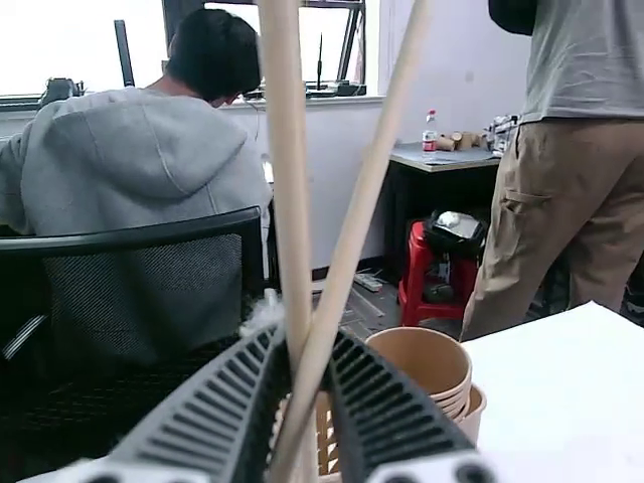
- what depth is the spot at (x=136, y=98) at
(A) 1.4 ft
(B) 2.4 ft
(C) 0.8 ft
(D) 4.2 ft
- (B)
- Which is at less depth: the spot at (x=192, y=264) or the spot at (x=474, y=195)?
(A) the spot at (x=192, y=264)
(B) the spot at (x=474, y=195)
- (A)
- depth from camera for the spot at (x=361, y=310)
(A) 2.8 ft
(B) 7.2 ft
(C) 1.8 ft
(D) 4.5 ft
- (B)
